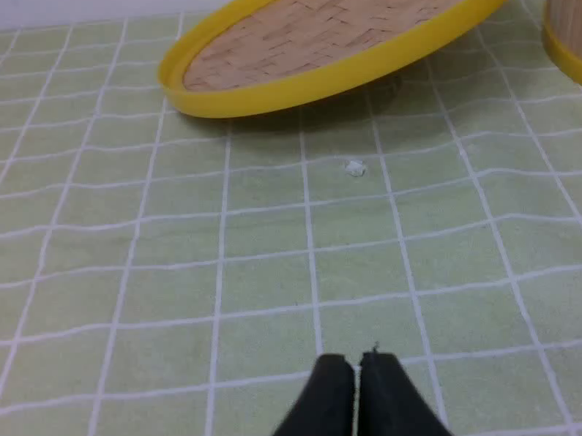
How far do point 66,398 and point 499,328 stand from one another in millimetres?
192

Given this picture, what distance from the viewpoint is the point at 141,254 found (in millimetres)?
358

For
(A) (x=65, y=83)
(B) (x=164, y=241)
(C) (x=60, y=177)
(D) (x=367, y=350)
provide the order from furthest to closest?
1. (A) (x=65, y=83)
2. (C) (x=60, y=177)
3. (B) (x=164, y=241)
4. (D) (x=367, y=350)

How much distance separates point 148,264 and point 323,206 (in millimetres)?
99

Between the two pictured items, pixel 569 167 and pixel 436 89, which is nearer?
pixel 569 167

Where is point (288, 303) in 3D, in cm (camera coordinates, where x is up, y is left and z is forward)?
(-4.1, 0.1, 31.9)

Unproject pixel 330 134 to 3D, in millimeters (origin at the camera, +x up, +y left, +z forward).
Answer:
(53, -25, 425)

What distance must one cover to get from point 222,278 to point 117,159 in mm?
137

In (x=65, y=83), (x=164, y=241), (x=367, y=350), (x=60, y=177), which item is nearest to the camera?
(x=367, y=350)

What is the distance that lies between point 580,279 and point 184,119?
277mm

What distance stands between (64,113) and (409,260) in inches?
11.10

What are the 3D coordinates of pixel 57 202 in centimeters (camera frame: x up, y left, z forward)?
(0.9, 13.7, 40.2)

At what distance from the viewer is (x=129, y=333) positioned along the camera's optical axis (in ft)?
1.038

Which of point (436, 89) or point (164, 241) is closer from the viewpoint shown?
point (164, 241)

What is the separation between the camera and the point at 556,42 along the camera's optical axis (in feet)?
1.483

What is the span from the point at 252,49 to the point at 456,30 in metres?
0.198

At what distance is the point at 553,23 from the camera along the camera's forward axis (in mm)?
453

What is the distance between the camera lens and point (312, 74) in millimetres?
357

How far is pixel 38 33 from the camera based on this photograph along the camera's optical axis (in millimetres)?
588

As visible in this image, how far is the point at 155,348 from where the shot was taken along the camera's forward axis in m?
0.308

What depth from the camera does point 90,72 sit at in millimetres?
525

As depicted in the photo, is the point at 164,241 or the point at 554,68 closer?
the point at 164,241

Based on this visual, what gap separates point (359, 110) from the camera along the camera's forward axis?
0.442m
